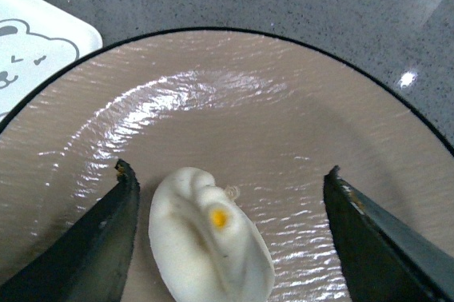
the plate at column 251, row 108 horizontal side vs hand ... Right.
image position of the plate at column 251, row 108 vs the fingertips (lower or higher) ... Higher.
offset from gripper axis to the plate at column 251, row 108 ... Right 0.022 m; down 0.021 m.
